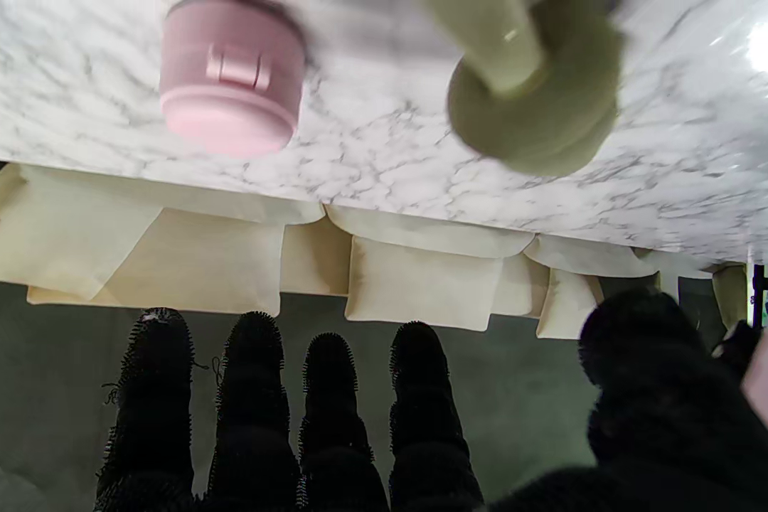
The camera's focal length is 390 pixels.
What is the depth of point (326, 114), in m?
0.252
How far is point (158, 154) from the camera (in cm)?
36.0
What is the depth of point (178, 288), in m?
0.561
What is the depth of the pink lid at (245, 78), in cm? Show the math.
Actual size: about 5.8 cm
Opposite edges: (162, 70), (301, 85)
Size in the image = sqrt((301 - 162)^2 + (85 - 70)^2) = 140 px
Distance from the camera = focal length * actual size / size in the image = 390 * 5.8 / 140 = 16.2 cm
